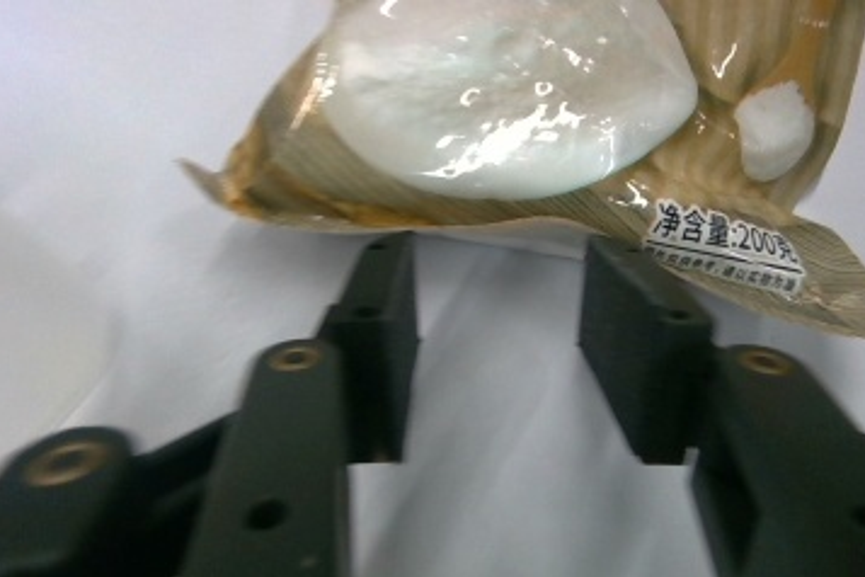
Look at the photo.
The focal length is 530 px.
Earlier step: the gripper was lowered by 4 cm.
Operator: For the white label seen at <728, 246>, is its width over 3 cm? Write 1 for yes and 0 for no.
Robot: 0
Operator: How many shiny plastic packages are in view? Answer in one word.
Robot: One
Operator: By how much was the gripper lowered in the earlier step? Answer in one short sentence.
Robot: The gripper was lowered by 4 cm.
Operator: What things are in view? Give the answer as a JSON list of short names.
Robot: ["brown plastic package", "black gripper", "white surface"]
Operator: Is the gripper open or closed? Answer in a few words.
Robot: The gripper is open.
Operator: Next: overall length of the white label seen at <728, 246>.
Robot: Estimated 3.3 cm.
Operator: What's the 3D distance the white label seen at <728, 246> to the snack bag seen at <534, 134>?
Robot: Straight line: 4.5 cm.
